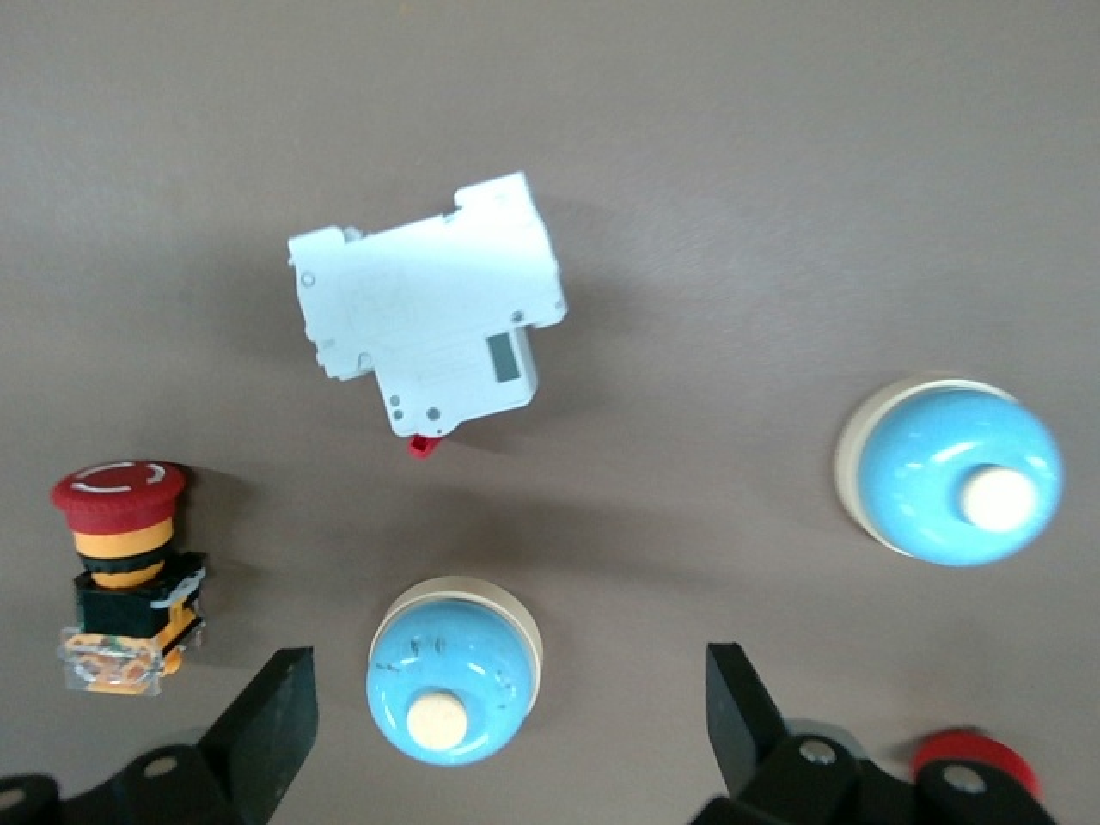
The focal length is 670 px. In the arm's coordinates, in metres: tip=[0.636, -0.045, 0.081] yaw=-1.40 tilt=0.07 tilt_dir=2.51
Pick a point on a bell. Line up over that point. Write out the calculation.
Bell: at (451, 669)
Spot straight below the gripper: (534, 539)
Error right in the picture ≈ -0.026 m
Error up in the picture ≈ -0.032 m
Picture right, in the arm's axes = (cos(yaw), sin(yaw)) = (cos(-1.40), sin(-1.40)) = (0.170, -0.985)
Picture up, in the arm's axes = (-sin(yaw), cos(yaw)) = (0.985, 0.170)
Move = error right × picture right + error up × picture up = -0.026 × (0.170, -0.985) + (-0.032) × (0.985, 0.170) = (-0.036, 0.020) m
New position = tip + move = (0.636, -0.045) + (-0.036, 0.020) = (0.600, -0.025) m
Length of the move = √((-0.036)² + 0.020²) = 0.041 m
Lined up already (within 0.02 m)? 0.041 ≥ 0.02, so no
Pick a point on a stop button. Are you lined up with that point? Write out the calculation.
Stop button: at (121, 585)
Spot straight below the gripper: (534, 539)
Error right in the picture ≈ -0.140 m
Error up in the picture ≈ -0.007 m
Picture right, in the arm's axes = (cos(yaw), sin(yaw)) = (cos(-1.40), sin(-1.40)) = (0.170, -0.985)
Picture up, in the arm's axes = (-sin(yaw), cos(yaw)) = (0.985, 0.170)
Move = error right × picture right + error up × picture up = -0.140 × (0.170, -0.985) + (-0.007) × (0.985, 0.170) = (-0.031, 0.137) m
New position = tip + move = (0.636, -0.045) + (-0.031, 0.137) = (0.605, 0.092) m
Length of the move = √((-0.031)² + 0.137²) = 0.140 m
Lined up (within 0.02 m)? 0.140 ≥ 0.02, so no
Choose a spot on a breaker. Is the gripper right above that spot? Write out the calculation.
Breaker: at (430, 318)
Spot straight below the gripper: (534, 539)
Error right in the picture ≈ -0.027 m
Error up in the picture ≈ 0.083 m
Picture right, in the arm's axes = (cos(yaw), sin(yaw)) = (cos(-1.40), sin(-1.40)) = (0.170, -0.985)
Picture up, in the arm's axes = (-sin(yaw), cos(yaw)) = (0.985, 0.170)
Move = error right × picture right + error up × picture up = -0.027 × (0.170, -0.985) + 0.083 × (0.985, 0.170) = (0.077, 0.041) m
New position = tip + move = (0.636, -0.045) + (0.077, 0.041) = (0.713, -0.004) m
Length of the move = √(0.077² + 0.041²) = 0.087 m
Lined up (within 0.02 m)? 0.087 ≥ 0.02, so no
